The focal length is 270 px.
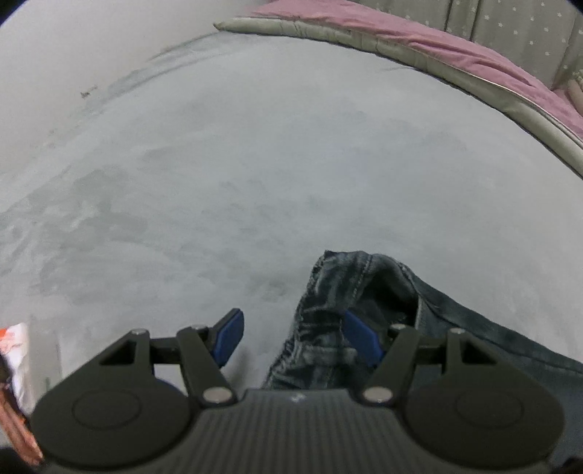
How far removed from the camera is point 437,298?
0.601ft

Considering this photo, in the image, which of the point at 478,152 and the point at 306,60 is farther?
the point at 306,60

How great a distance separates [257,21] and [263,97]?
1.753 feet

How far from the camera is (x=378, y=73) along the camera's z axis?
500 millimetres

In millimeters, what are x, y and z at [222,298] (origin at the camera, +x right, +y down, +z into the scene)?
(-66, 42, 229)

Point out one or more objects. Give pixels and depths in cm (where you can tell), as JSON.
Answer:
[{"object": "jeans", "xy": [471, 320], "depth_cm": 17.7}, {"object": "packet", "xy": [19, 350]}]

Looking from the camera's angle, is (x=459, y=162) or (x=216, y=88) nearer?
(x=459, y=162)

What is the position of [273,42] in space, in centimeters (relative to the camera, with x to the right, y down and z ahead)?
(-6.9, -59.8, 60.6)

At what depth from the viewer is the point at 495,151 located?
1.236 feet

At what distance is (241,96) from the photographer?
0.42m

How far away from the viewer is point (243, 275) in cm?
24.2

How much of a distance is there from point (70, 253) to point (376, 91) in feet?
1.87

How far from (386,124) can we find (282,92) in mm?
193

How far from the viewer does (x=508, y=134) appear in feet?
1.38

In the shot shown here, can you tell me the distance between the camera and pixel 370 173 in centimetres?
31.6

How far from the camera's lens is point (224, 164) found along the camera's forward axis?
318 millimetres

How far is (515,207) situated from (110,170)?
60.5 centimetres
